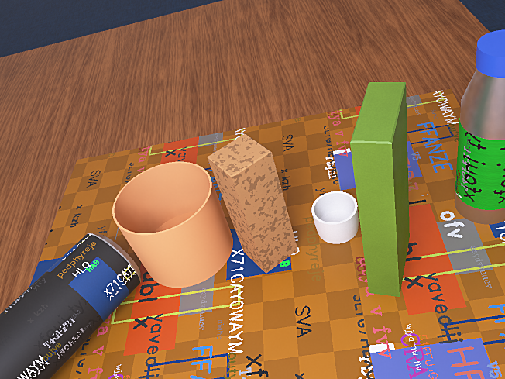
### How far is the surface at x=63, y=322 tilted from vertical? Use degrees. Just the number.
30

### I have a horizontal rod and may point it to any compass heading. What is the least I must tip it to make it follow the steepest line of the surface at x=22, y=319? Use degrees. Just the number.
16

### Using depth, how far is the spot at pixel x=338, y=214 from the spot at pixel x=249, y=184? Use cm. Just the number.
10.1

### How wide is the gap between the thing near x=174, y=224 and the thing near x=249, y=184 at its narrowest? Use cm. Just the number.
1.0

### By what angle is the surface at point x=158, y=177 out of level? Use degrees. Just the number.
89

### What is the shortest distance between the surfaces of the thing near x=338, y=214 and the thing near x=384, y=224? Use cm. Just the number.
1.7

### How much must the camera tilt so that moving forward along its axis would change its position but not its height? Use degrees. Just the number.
41

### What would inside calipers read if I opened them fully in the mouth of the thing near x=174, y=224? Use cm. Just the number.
7.1

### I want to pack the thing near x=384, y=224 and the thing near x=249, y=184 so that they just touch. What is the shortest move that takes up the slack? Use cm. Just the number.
5.9

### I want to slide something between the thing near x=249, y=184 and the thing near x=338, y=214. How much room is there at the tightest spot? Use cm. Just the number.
1.9

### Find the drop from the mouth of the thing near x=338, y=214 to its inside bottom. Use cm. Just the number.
1.8

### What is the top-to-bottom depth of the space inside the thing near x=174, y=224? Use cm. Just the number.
5.3

